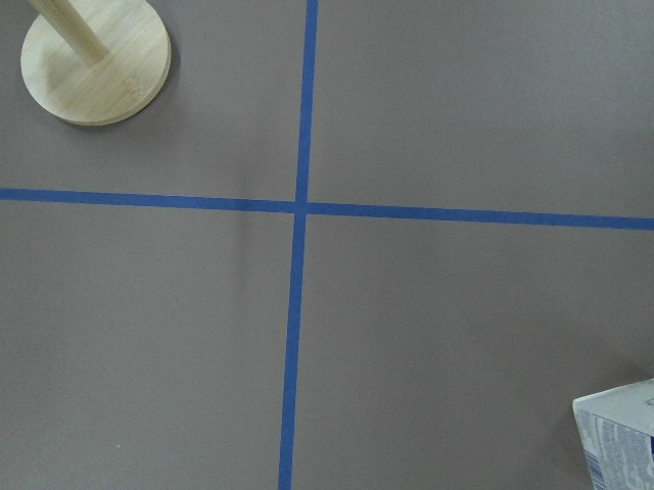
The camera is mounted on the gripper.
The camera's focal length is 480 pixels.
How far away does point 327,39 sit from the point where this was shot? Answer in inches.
16.6 inches.
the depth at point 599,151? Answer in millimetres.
405 millimetres.
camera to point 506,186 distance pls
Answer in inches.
15.8 inches.
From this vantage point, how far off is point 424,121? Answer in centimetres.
41.0 centimetres.
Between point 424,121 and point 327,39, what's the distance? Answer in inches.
4.5 inches.
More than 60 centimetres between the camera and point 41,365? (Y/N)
N.
